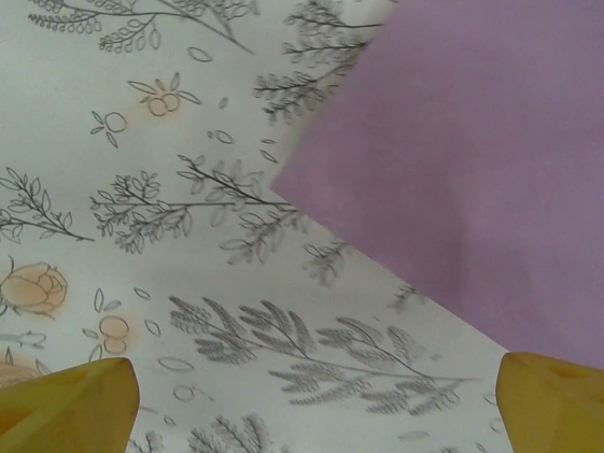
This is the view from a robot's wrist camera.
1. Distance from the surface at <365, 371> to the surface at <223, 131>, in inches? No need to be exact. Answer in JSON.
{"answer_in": 4}
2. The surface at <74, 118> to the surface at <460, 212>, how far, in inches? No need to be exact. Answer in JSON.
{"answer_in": 5}
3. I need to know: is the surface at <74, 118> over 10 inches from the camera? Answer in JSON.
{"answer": false}
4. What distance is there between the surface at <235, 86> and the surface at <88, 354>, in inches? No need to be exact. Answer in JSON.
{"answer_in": 4}
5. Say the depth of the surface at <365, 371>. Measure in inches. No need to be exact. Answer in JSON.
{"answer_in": 6}
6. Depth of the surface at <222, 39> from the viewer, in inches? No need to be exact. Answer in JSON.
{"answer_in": 5}
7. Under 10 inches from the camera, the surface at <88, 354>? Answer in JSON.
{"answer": true}
